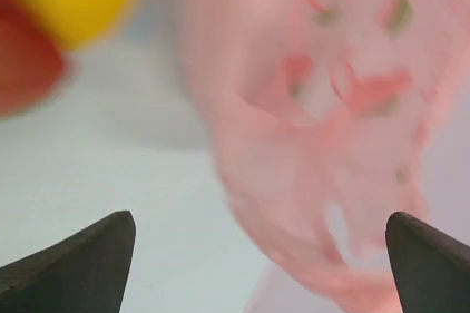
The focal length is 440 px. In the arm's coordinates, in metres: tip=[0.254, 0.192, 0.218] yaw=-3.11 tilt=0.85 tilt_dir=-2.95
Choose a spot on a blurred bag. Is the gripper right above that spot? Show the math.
Blurred bag: at (346, 65)
Spot straight below the gripper: (69, 85)
Error right in the picture ≈ 0.274 m
Error up in the picture ≈ -0.117 m, ignoring height (the point only appears above the landing spot because of the viewpoint)
Picture right, in the arm's axes = (cos(yaw), sin(yaw)) = (cos(-3.11), sin(-3.11)) = (-1.000, -0.032)
Picture up, in the arm's axes = (-sin(yaw), cos(yaw)) = (0.032, -1.000)
Move = error right * picture right + error up * picture up = 0.274 * (-1.000, -0.032) + (-0.117) * (0.032, -1.000) = (-0.278, 0.108) m
New position = tip + move = (0.254, 0.192) + (-0.278, 0.108) = (-0.024, 0.300) m
Distance to move = sqrt((-0.278)^2 + 0.108^2) = 0.298 m
Lined up (within 0.02 m)? 0.298 >= 0.02, so no
